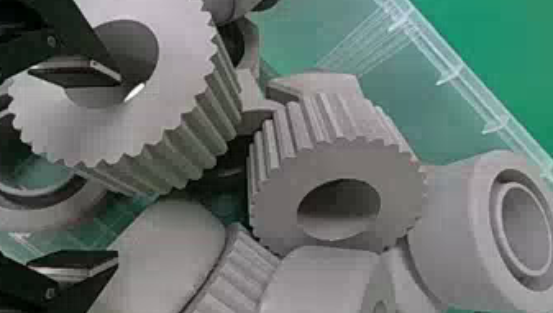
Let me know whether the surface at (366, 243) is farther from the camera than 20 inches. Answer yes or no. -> No.
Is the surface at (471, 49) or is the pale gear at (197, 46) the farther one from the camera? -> The surface at (471, 49).
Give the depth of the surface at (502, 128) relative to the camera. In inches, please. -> 9.2 inches.
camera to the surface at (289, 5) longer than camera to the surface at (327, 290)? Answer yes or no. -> Yes.
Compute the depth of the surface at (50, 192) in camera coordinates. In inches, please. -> 8.2 inches.
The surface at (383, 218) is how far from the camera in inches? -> 8.4 inches.
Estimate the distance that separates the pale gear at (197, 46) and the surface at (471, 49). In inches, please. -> 16.1 inches.
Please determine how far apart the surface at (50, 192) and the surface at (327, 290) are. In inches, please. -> 6.7 inches.
